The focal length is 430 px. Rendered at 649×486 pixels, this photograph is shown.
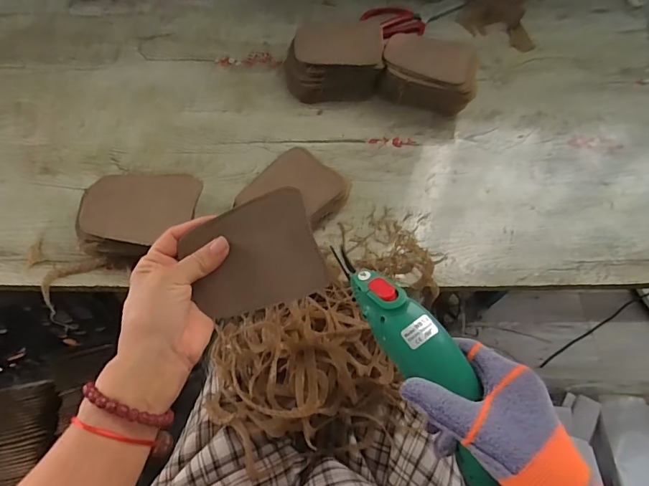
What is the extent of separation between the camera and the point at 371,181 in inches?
21.92

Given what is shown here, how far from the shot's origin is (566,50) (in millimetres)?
702

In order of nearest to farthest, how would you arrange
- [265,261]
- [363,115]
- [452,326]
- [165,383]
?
[165,383]
[265,261]
[363,115]
[452,326]

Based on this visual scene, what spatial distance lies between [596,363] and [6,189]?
1.136 metres

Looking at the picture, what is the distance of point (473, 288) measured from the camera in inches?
19.56

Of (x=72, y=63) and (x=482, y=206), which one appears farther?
(x=72, y=63)

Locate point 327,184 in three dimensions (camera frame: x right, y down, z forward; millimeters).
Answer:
(4, -70, 506)

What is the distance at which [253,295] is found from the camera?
351mm

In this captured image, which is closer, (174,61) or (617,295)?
(174,61)

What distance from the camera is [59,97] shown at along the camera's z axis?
0.597m

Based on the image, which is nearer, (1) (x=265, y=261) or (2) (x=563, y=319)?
(1) (x=265, y=261)

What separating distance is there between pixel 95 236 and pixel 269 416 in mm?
258

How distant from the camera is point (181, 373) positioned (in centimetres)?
31.8

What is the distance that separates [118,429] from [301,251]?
17.7cm

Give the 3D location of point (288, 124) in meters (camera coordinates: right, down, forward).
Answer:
(-0.051, -0.167, 0.597)

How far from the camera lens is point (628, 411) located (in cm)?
77.3

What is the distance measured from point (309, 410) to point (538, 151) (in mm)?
478

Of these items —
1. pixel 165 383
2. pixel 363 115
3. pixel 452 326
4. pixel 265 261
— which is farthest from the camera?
pixel 452 326

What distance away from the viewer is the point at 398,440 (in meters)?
0.420

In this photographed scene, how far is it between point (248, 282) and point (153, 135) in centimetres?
33.2

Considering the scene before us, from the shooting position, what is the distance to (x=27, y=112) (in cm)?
58.0

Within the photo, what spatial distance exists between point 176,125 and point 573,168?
21.73 inches

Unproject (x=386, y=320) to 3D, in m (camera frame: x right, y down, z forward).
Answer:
(0.045, 0.056, 0.310)
